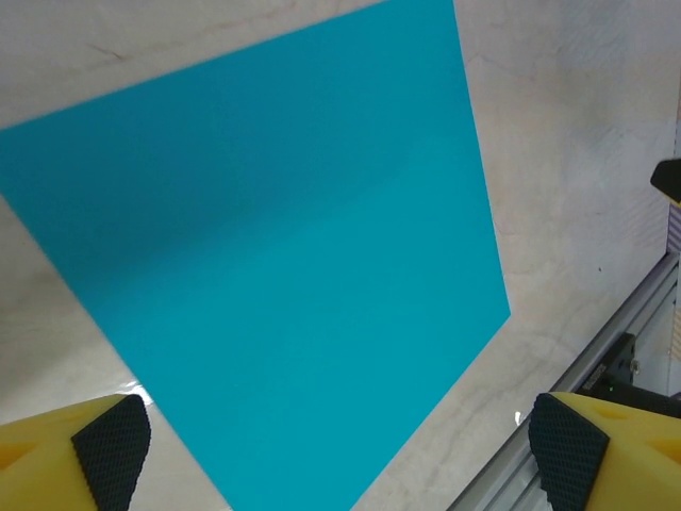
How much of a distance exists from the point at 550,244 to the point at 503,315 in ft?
0.234

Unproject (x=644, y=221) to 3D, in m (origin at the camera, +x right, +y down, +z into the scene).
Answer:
(0.326, -0.037, 0.435)

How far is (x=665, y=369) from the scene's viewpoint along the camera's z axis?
604 mm

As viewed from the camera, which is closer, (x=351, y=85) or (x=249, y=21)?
(x=249, y=21)

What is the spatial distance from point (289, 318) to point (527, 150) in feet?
0.615

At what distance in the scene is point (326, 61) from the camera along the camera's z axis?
148 millimetres

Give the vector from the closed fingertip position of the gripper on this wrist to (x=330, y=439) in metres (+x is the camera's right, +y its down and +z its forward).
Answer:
(-0.003, 0.042, 0.083)

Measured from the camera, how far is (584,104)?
0.980ft

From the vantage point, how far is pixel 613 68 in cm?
32.4

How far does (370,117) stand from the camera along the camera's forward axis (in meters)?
0.166

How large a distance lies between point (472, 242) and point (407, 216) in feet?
0.190

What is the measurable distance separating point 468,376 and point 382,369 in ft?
0.256

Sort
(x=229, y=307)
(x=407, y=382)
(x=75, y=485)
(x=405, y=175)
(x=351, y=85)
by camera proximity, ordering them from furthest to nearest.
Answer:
(x=407, y=382)
(x=405, y=175)
(x=351, y=85)
(x=229, y=307)
(x=75, y=485)

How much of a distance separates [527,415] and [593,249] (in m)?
0.149

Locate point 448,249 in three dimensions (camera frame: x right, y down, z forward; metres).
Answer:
(0.058, -0.004, 0.213)

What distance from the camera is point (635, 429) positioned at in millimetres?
69

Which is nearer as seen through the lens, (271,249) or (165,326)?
(165,326)

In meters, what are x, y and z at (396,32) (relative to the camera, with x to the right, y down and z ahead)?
(0.025, -0.091, 0.168)

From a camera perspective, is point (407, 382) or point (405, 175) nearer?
point (405, 175)

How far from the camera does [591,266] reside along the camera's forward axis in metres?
0.351

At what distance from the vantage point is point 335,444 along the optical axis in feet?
0.585

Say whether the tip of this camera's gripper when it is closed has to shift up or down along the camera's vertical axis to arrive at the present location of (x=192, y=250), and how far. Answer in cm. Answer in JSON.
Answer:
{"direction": "up", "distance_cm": 3.7}

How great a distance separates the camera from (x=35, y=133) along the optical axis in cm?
9.8

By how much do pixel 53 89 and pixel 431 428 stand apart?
0.218 meters

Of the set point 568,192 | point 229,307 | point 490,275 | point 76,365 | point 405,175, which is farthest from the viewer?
point 568,192

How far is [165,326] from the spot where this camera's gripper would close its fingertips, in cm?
6.2

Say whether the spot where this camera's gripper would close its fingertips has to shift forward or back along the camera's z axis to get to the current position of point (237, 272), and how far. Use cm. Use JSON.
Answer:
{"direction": "forward", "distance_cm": 4.4}
